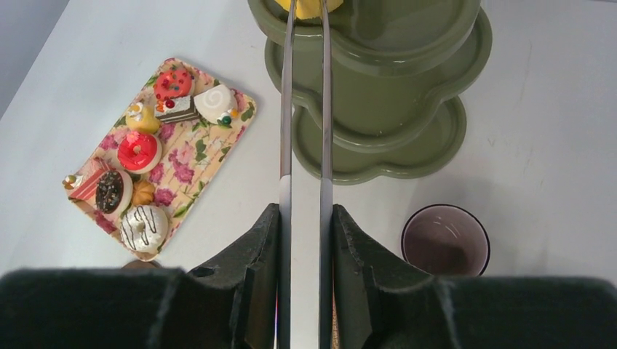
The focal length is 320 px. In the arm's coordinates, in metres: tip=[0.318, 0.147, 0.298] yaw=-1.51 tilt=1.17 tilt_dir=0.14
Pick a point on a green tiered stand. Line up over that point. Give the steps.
Green tiered stand: at (378, 94)
Spot straight below the gripper: (347, 243)
Offset right in the picture ~ 0.044 m
Offset up in the picture ~ 0.138 m
Picture right, in the arm's axes = (cos(yaw), sin(yaw)) = (cos(-1.51), sin(-1.51)) = (0.061, -0.998)
Picture up, in the arm's axes = (-sin(yaw), cos(yaw)) = (0.998, 0.061)
Move = offset right * picture right + offset up * picture up = 0.044 * (0.061, -0.998) + 0.138 * (0.998, 0.061) = (0.140, -0.035) m
New position = tip + move = (0.318, 0.147) + (0.140, -0.035) = (0.458, 0.112) m
Length of the move = sqrt(0.140**2 + (-0.035)**2) = 0.144 m
Lined up already (within 0.02 m)? 0.144 >= 0.02, so no
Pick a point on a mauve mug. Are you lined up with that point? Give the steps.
Mauve mug: at (445, 240)
Spot straight below the gripper: (347, 243)
Offset right in the picture ~ 0.124 m
Offset up in the picture ~ 0.002 m
Picture right, in the arm's axes = (cos(yaw), sin(yaw)) = (cos(-1.51), sin(-1.51)) = (0.061, -0.998)
Picture up, in the arm's axes = (-sin(yaw), cos(yaw)) = (0.998, 0.061)
Move = offset right * picture right + offset up * picture up = 0.124 * (0.061, -0.998) + 0.002 * (0.998, 0.061) = (0.010, -0.124) m
New position = tip + move = (0.318, 0.147) + (0.010, -0.124) = (0.328, 0.023) m
Length of the move = sqrt(0.010**2 + (-0.124)**2) = 0.124 m
Lined up (within 0.02 m)? 0.124 >= 0.02, so no
